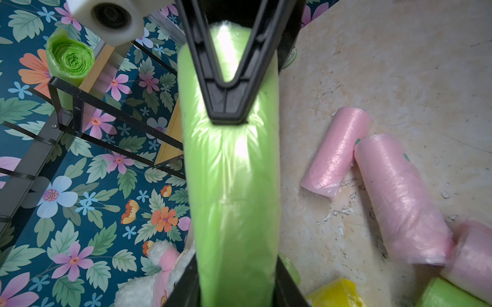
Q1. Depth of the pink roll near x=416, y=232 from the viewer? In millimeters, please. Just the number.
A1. 168

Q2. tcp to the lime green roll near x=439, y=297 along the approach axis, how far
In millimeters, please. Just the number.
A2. 23

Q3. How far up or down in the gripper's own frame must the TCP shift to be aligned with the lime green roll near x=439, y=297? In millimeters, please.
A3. down: 93

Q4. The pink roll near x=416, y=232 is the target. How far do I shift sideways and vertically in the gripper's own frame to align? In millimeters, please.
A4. right: 175 / down: 52

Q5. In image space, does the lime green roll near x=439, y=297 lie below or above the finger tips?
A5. below

